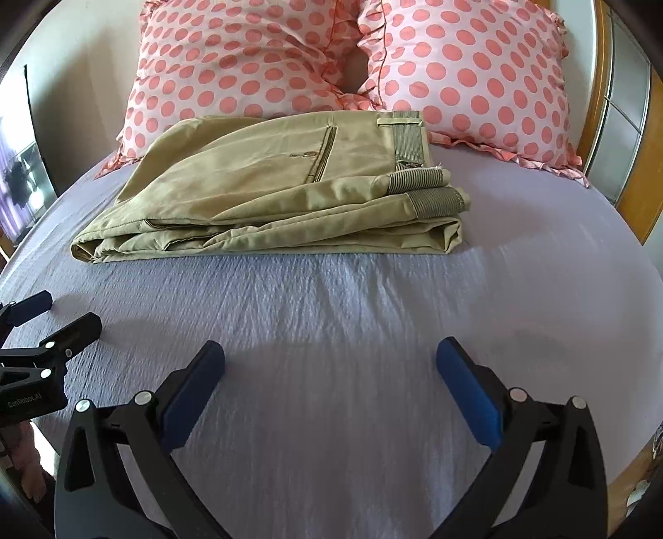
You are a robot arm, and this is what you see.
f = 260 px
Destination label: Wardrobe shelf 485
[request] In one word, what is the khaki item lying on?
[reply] Bed
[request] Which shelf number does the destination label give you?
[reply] Shelf 485
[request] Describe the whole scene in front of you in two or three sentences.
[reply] A folded khaki garment with ribbed bands lies on a bed covered in lilac fabric. Two pink pillows with darker polka dots and ruffled edges sit behind it. Black gripper jaws with dark blue pads reach in from the bottom, and part of another black gripper shows at the left edge.
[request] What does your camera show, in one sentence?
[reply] It shows a folded khaki garment on a lilac-covered bed in front of two polka-dot pillows, with black and blue gripper jaws in the foreground.
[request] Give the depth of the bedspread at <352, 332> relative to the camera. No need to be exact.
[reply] 12 cm
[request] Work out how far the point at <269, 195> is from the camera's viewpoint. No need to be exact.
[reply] 14 cm
